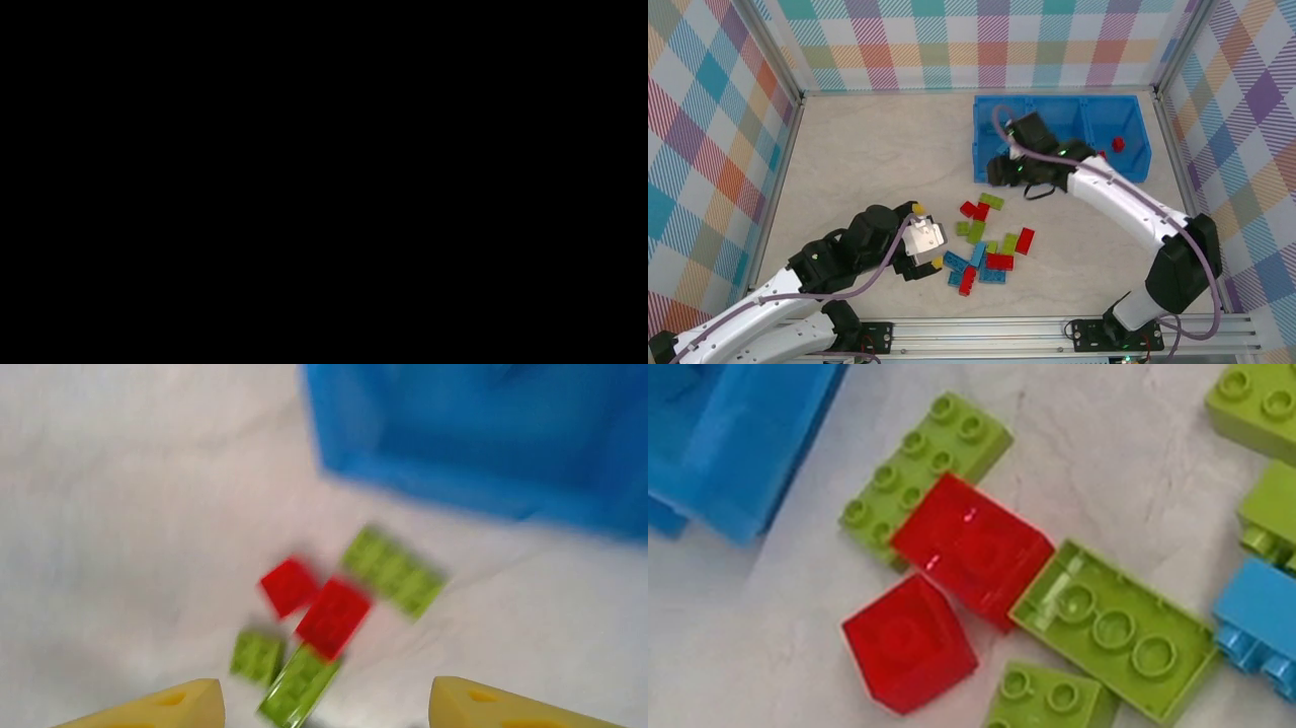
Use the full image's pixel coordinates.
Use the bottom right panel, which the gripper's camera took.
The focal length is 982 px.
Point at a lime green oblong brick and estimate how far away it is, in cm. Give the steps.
Location: (926, 467)
Endpoints: (865, 547), (983, 411)
Apparent size = √((983 − 865)² + (547 − 411)²) = 180 px
Physical size ≈ 6.3 cm
Distance = focal length × physical size ÷ apparent size = 982 × 6.3 ÷ 180 = 34.4 cm
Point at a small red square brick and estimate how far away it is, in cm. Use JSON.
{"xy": [911, 639], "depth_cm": 31.0}
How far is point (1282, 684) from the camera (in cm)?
25.8
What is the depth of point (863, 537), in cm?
34.8
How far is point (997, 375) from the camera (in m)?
0.362
